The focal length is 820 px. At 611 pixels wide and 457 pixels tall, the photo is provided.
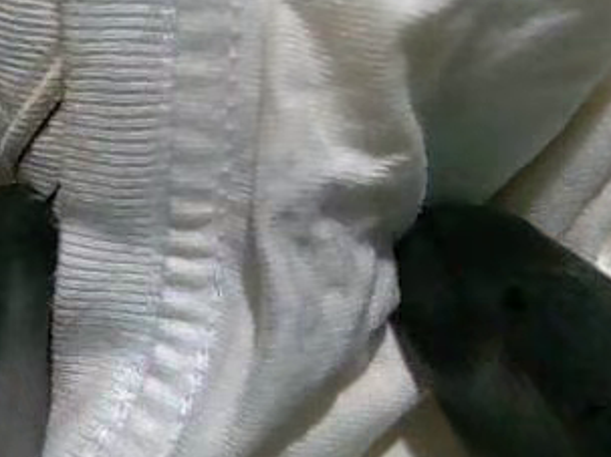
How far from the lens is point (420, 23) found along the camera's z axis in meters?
0.076

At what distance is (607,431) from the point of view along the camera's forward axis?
0.070 meters

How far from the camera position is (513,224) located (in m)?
0.091

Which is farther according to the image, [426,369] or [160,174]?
[426,369]

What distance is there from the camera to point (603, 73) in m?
0.091

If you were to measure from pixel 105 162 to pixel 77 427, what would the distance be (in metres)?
0.028

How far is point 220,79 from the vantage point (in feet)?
0.239

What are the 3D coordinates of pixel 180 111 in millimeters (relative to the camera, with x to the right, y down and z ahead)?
(-11, -11, 73)

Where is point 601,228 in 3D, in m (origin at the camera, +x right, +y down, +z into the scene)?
(0.034, 0.000, 0.104)

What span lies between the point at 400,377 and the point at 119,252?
0.122 ft

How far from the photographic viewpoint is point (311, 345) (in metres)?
0.085

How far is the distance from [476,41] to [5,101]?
4.8 cm

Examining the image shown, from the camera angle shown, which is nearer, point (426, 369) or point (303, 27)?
point (303, 27)

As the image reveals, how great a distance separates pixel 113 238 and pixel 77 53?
18 millimetres

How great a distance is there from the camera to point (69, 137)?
76 millimetres

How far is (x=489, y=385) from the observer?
0.085 meters

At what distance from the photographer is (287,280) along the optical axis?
0.272ft

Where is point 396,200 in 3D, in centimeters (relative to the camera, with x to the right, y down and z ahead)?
(0.9, -0.3, 8.8)
